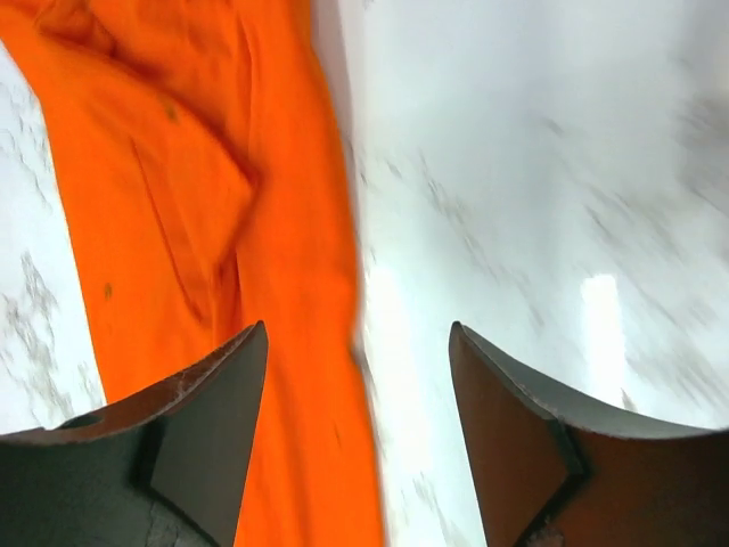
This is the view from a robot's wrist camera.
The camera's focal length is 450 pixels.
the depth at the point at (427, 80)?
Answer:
0.202m
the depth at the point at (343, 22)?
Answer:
0.211m
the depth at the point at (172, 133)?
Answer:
0.240m
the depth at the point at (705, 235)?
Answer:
0.173m
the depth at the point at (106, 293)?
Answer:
0.296m
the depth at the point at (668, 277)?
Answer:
0.181m
